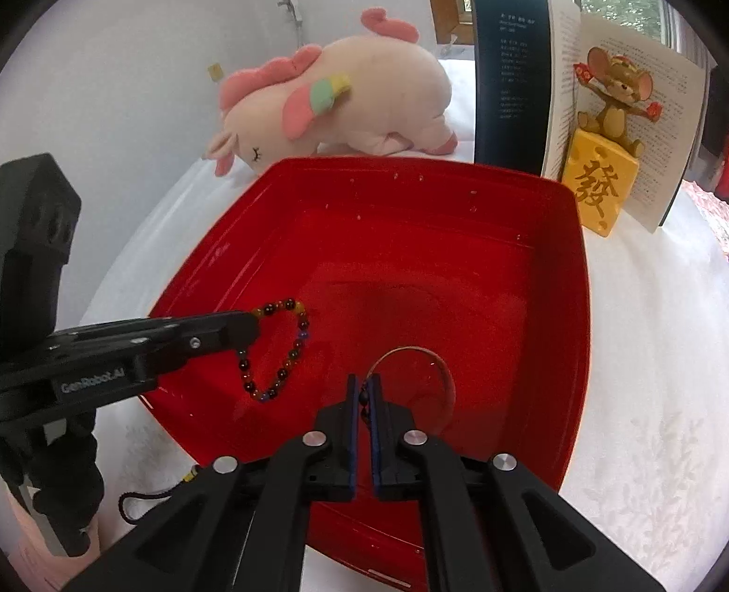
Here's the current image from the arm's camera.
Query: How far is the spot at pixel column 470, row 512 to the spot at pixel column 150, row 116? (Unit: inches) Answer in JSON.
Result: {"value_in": 54.2}
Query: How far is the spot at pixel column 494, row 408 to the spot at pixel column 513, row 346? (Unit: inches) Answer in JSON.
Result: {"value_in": 1.7}
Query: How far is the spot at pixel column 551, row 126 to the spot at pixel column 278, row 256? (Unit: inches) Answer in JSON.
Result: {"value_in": 10.1}
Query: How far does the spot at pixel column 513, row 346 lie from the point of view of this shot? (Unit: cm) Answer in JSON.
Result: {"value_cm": 16.6}
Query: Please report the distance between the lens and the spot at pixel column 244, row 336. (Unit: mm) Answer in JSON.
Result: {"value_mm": 142}
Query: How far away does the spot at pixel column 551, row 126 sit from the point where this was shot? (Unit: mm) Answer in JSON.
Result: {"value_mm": 145}
